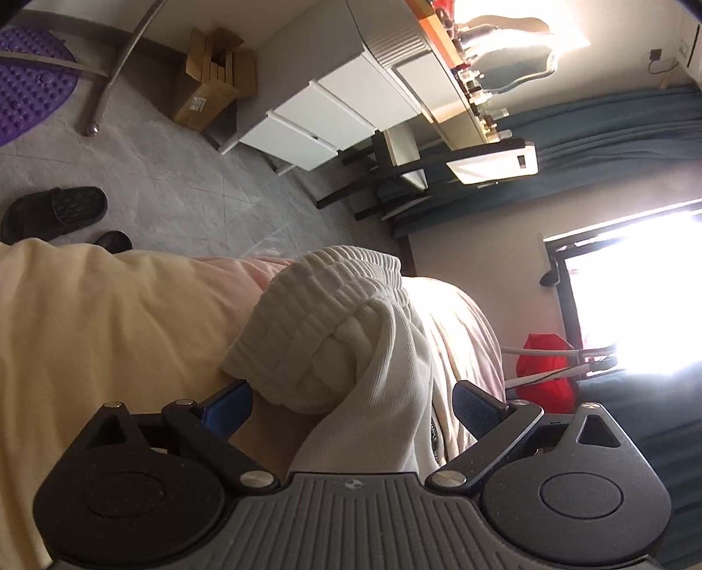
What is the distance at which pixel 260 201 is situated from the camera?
113.7 cm

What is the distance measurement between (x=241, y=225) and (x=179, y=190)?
10.03 inches

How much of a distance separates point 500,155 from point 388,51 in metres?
0.600

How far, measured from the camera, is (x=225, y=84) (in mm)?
772

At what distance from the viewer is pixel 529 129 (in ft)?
4.858

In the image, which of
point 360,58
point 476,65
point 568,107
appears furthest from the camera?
point 568,107

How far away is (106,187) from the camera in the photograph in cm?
65.5

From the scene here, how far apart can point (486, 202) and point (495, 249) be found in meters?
0.278

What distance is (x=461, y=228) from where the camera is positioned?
1.856 m

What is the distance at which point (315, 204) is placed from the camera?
1.420 m

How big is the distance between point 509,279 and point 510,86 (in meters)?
1.053

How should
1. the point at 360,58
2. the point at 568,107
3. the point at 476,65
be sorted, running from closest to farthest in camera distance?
the point at 360,58, the point at 476,65, the point at 568,107

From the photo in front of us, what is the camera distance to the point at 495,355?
721 mm

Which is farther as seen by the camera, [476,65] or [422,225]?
[422,225]

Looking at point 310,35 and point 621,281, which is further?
point 621,281

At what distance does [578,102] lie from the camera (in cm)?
128.9

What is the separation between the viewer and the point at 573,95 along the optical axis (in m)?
1.283

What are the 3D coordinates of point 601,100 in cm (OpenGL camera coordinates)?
(142.9, 119.3, -120.4)

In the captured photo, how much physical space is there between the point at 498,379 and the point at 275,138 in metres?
0.985

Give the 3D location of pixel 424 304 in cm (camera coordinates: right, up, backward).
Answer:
(11.9, 0.1, -55.3)

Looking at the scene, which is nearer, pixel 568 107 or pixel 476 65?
pixel 476 65

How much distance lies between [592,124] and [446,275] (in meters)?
1.307

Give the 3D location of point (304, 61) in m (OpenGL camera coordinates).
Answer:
(-0.154, 0.735, -0.776)
